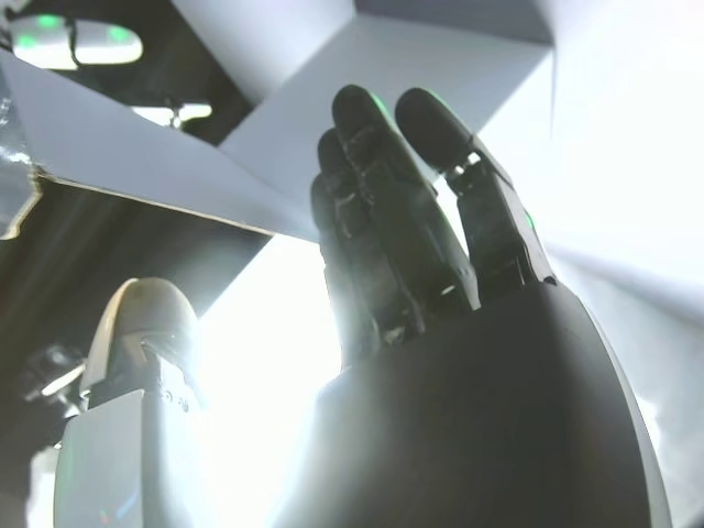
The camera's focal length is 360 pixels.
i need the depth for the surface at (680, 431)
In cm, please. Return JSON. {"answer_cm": 30.4}
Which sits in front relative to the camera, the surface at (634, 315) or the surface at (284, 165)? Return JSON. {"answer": "surface at (284, 165)"}
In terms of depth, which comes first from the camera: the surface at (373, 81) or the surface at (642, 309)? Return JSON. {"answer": "surface at (373, 81)"}
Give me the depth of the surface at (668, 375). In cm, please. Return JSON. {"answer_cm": 32.9}
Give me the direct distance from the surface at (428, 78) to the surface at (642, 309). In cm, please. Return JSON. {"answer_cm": 31.3}
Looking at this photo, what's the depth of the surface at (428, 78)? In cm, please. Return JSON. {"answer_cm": 24.5}
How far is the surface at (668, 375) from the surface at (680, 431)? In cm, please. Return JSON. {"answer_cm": 4.9}
